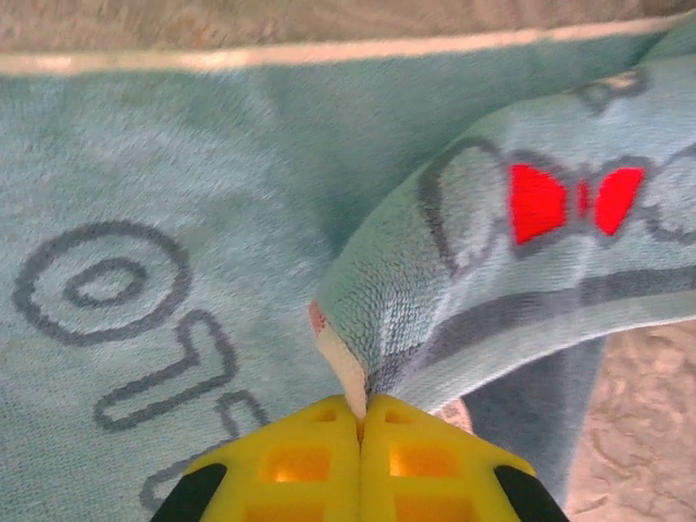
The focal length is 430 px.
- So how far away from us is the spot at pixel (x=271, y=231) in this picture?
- 148 mm
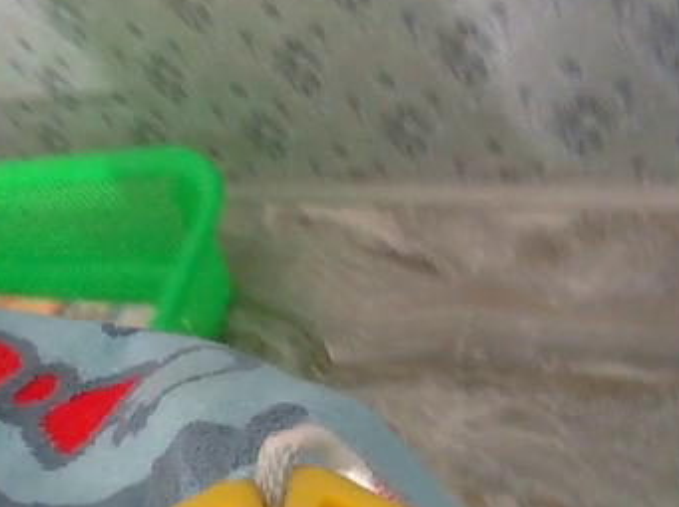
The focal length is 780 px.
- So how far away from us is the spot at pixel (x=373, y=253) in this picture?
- 532 mm
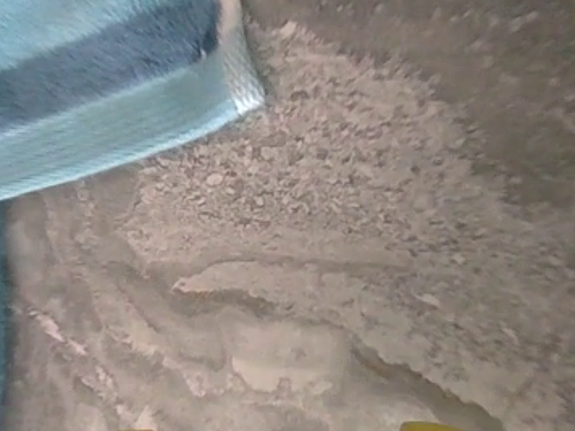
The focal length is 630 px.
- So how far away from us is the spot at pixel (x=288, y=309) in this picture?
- 126 mm
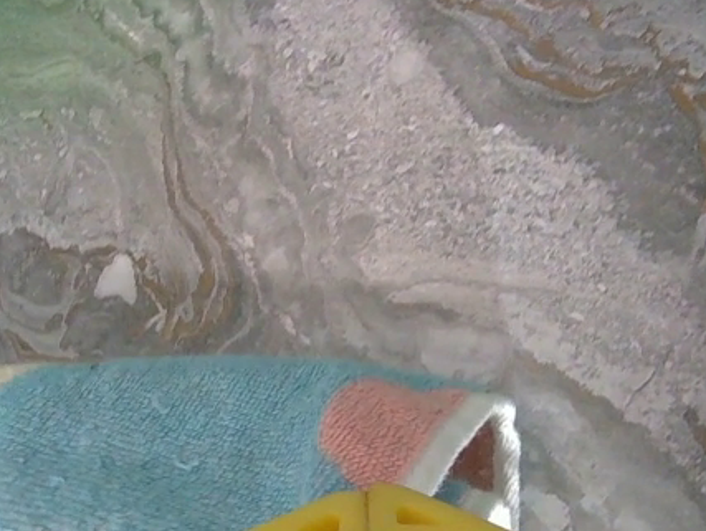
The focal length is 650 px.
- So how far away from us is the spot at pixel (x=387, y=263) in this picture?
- 188 mm
